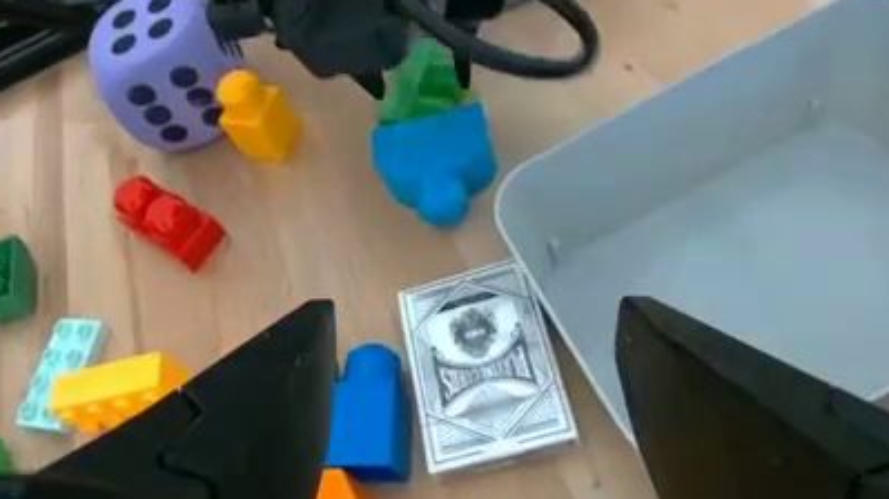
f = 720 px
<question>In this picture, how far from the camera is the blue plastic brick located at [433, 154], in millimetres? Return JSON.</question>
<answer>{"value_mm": 381}</answer>
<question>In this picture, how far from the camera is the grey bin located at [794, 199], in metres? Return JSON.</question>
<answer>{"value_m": 0.340}</answer>
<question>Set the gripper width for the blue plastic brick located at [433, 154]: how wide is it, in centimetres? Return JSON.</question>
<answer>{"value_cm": 5.8}</answer>
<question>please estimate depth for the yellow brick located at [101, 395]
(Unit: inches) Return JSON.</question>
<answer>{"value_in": 14.3}</answer>
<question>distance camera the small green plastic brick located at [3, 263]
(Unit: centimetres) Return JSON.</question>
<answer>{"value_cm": 44.4}</answer>
